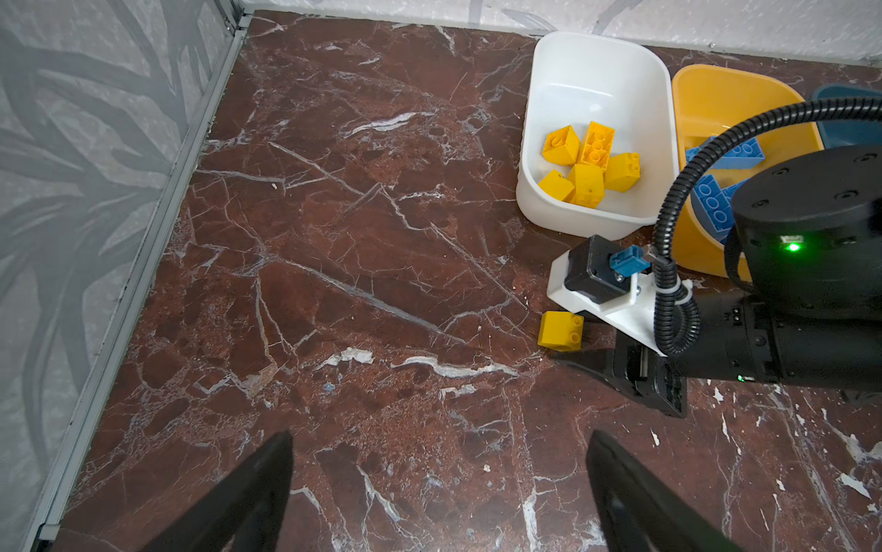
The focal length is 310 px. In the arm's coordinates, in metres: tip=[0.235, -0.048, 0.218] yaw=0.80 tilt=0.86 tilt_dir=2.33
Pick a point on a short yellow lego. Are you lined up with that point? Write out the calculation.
Short yellow lego: pixel (562, 142)
Spot straight below the gripper: (424, 426)
Error right in the image ≈ 0.163 m
Error up in the image ≈ 0.295 m
Image right, in the arm's axes = (cos(yaw), sin(yaw)) = (cos(0.80), sin(0.80)) = (0.697, 0.717)
Image up, in the arm's axes = (-sin(yaw), cos(yaw)) = (-0.717, 0.697)
Move = error right × image right + error up × image up = 0.163 × (0.697, 0.717) + 0.295 × (-0.717, 0.697) = (-0.098, 0.322) m
New position = tip + move = (0.235, -0.048) + (-0.098, 0.322) = (0.137, 0.274) m
Distance to move = √((-0.098)² + 0.322²) = 0.337 m
Lined up (within 0.02 m)? 0.337 ≥ 0.02, so no
